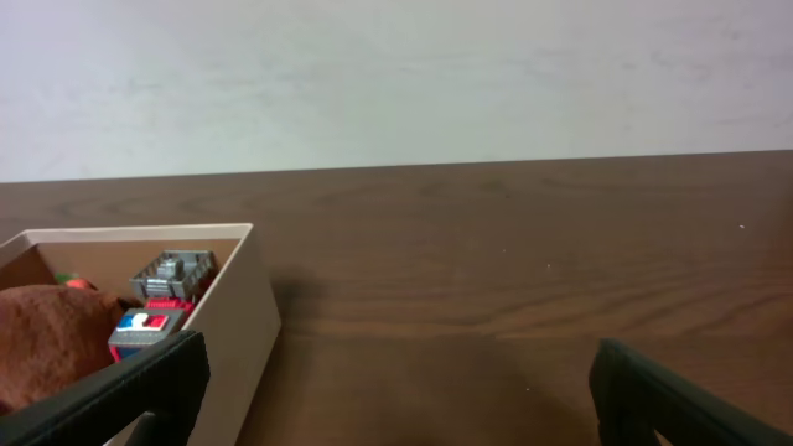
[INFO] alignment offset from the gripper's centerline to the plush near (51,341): left: 20 centimeters; down: 9 centimeters
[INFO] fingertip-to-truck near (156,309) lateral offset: left: 15 centimeters
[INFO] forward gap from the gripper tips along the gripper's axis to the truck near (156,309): 14 centimeters
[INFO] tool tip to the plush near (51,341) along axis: 11 centimeters
